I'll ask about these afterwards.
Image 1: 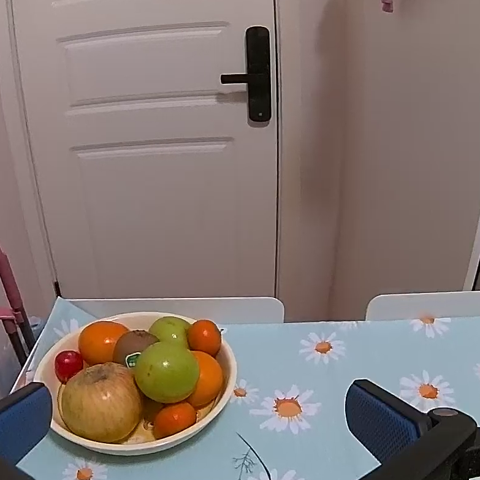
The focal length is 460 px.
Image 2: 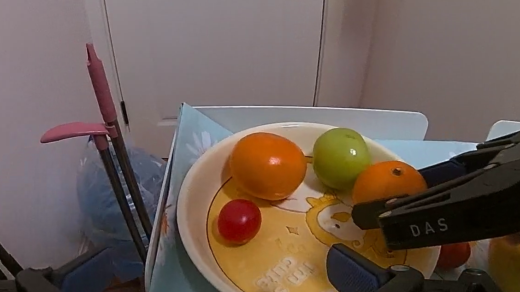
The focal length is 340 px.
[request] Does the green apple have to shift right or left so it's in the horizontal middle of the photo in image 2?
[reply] left
